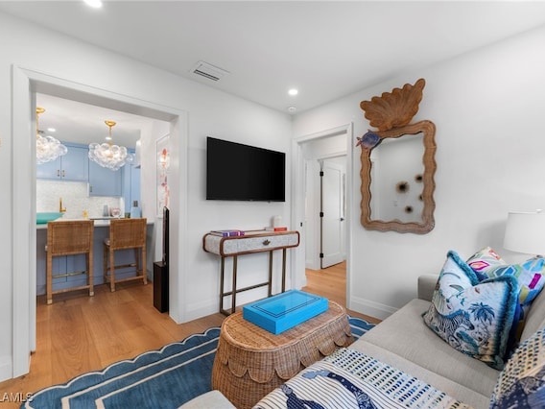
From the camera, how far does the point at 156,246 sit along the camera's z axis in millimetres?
4131

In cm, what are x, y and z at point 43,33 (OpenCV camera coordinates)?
(-171, -128, 197)

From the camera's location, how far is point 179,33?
2.04m

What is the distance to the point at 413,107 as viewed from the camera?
2.44 m

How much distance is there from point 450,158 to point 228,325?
2.28 meters

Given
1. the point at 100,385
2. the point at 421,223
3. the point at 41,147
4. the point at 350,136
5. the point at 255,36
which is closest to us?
the point at 100,385

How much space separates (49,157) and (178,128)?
9.11ft

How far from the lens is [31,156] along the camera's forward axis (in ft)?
6.73

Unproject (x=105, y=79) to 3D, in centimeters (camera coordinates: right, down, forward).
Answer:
(-142, -106, 224)

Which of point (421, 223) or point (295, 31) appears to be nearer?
point (295, 31)

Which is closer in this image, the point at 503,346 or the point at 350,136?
the point at 503,346

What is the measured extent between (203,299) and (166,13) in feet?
8.47

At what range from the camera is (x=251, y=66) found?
2.50 meters

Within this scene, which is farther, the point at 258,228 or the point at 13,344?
the point at 258,228

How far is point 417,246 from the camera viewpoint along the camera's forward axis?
2503 millimetres

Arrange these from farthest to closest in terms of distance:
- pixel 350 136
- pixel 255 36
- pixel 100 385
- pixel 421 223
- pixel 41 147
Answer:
pixel 41 147 > pixel 350 136 > pixel 421 223 > pixel 255 36 > pixel 100 385

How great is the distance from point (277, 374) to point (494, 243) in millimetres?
1975

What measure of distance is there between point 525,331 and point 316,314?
969 millimetres

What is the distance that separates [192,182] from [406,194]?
218 centimetres

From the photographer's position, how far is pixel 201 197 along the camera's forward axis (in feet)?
9.34

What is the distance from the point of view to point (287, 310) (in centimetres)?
155

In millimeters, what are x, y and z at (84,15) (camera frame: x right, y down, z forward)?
(-1322, -1328, 1861)

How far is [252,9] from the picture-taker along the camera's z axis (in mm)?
1771
